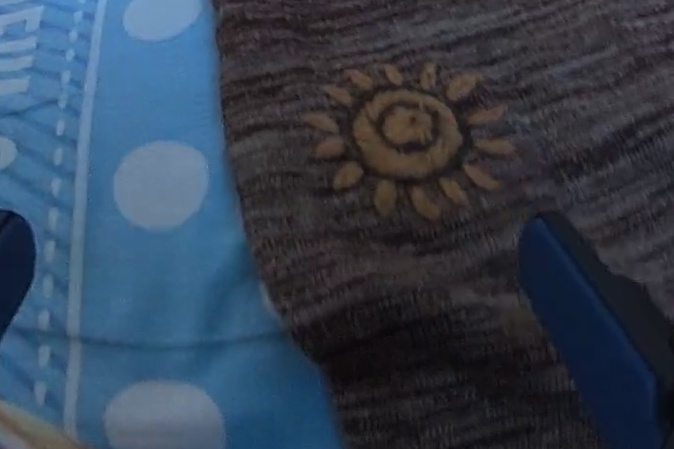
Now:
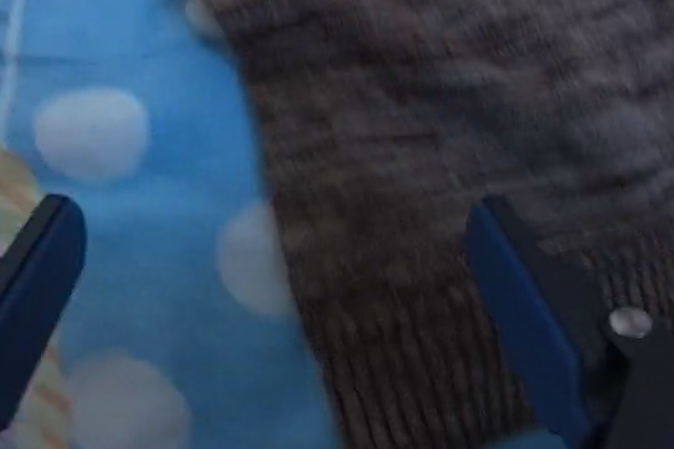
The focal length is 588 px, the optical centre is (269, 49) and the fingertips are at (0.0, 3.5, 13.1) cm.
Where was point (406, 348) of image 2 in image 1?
out of view
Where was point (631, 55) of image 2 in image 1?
out of view
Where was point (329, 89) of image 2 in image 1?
[419, 397]
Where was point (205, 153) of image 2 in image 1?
out of view
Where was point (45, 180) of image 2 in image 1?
out of view
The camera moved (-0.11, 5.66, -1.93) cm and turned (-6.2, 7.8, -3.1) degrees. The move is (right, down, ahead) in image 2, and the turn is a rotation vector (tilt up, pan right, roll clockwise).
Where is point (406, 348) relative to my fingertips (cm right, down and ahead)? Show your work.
Match in image 1: out of view, so can't triangulate
Depth: about 11.3 cm
Right of the camera: about 3.0 cm
Down from the camera: about 6.4 cm
From the fingertips = (right, down, depth) - fingertips = (3.0, 6.4, 11.3) - (0.0, 3.5, 13.1) = (3.0, 2.9, -1.8) cm
Would the fingertips close on that exact spot? no
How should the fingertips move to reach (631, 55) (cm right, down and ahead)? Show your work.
Match in image 1: out of view, so can't triangulate
Depth: about 14.1 cm
Right of the camera: about 10.1 cm
Down from the camera: about 0.1 cm
From the fingertips = (right, down, depth) - fingertips = (10.1, 0.1, 14.1) - (0.0, 3.5, 13.1) = (10.1, -3.4, 1.0) cm
Would the fingertips close on that exact spot? no
